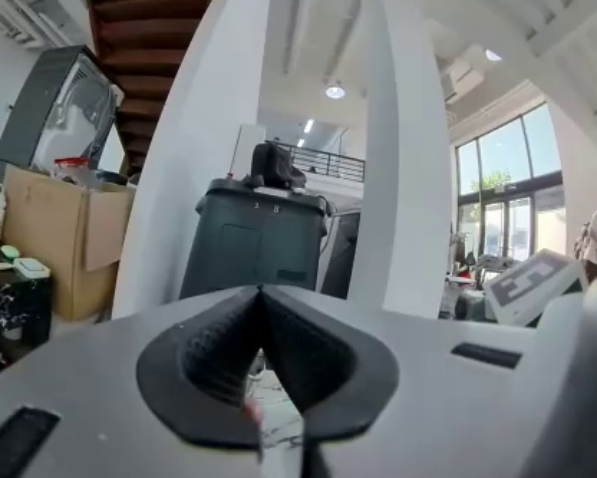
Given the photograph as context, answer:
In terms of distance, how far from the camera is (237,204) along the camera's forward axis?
0.803 metres

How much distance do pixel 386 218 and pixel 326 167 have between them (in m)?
6.104

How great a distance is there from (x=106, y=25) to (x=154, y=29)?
58.5 cm

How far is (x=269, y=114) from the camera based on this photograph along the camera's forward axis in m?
5.398

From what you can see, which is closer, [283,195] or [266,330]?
[266,330]

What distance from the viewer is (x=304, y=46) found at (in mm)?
4082

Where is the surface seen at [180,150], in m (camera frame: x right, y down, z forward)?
(-0.484, -0.353, 0.746)

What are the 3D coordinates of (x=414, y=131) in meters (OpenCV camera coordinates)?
(0.370, -0.309, 0.590)

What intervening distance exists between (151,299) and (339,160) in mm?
6534

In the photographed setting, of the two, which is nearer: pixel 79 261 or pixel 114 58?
pixel 79 261

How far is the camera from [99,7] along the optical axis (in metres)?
0.617

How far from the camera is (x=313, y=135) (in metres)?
5.994

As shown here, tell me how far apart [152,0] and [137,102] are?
3.608 ft

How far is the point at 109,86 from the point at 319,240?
1718 millimetres

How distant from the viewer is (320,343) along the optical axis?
0.081 m

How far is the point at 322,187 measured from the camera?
6.302 meters

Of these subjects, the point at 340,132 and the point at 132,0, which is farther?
the point at 340,132

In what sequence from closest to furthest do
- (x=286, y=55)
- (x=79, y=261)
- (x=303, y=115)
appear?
(x=79, y=261), (x=286, y=55), (x=303, y=115)

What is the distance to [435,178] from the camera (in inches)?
23.92

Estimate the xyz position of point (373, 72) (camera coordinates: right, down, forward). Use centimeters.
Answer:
(34.3, -65.7, 71.6)

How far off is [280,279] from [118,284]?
0.621 metres

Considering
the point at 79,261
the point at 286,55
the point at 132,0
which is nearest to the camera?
the point at 79,261

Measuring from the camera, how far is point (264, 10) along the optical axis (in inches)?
63.19
